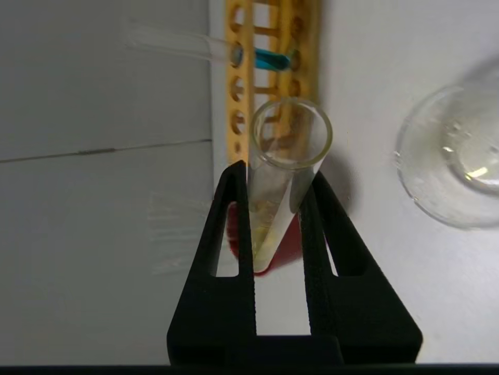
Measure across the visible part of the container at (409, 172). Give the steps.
Real size ~ 10.0 cm
Opposite edges: (464, 82), (495, 226)
Size in the image = sqrt((495 - 464)**2 + (226 - 82)**2) = 147 px
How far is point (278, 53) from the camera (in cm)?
33.3
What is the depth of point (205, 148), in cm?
52.6
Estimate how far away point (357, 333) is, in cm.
6.8
